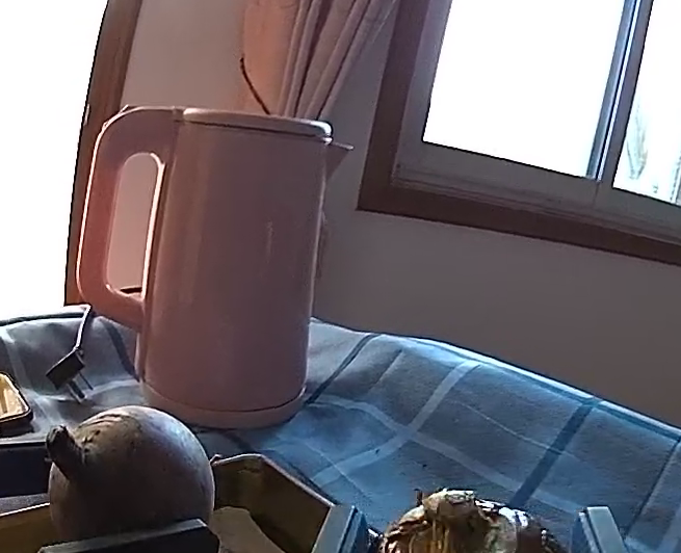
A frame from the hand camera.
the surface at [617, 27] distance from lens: 1.425 meters
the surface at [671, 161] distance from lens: 1.585 meters
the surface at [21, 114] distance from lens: 1.098 meters
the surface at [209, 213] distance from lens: 0.449 meters
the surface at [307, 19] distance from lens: 1.042 meters
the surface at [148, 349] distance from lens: 0.484 meters
